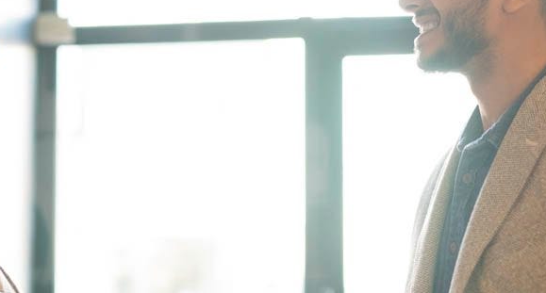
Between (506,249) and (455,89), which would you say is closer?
(506,249)

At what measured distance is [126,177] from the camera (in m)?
3.07

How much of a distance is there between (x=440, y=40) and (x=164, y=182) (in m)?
1.65

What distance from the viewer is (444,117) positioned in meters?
2.93

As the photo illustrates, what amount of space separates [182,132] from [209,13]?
0.44 metres

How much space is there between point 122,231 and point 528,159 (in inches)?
78.0

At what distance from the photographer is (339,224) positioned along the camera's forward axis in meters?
2.91

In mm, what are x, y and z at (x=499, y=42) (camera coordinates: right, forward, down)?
(397, 1536, -182)

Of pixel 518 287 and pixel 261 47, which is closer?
pixel 518 287

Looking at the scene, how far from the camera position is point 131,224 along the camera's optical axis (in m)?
3.06

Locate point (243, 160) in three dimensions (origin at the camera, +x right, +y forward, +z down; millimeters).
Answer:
(-104, 3021, 50)

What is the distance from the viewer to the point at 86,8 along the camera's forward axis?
314 centimetres

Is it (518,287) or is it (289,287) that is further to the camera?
(289,287)

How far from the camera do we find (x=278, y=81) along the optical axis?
3.01 m

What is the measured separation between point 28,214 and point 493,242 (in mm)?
2118

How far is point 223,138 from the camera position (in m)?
3.04

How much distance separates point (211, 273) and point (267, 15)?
37.1 inches

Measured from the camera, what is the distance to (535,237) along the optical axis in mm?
1291

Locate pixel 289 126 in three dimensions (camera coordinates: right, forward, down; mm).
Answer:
(55, 2995, -69)

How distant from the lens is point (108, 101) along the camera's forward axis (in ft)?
10.2

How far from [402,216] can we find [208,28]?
944mm
